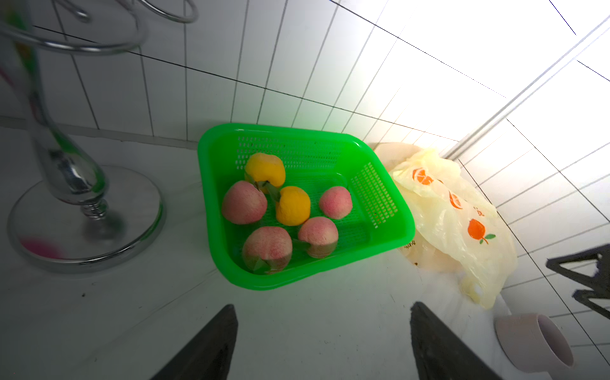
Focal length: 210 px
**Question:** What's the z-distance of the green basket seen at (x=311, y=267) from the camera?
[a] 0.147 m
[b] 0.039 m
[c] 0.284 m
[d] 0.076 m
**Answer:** c

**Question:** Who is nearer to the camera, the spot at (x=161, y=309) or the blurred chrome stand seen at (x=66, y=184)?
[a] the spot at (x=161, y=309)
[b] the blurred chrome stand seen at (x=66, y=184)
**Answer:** b

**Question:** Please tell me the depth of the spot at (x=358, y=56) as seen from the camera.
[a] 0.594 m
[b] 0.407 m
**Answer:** b

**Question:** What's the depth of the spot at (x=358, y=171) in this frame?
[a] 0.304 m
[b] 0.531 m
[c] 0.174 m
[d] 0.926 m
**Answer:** b

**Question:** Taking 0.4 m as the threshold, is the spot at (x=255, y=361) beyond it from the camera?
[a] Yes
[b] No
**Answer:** b

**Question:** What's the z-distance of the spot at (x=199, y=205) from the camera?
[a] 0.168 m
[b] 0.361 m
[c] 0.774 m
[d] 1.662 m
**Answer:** b

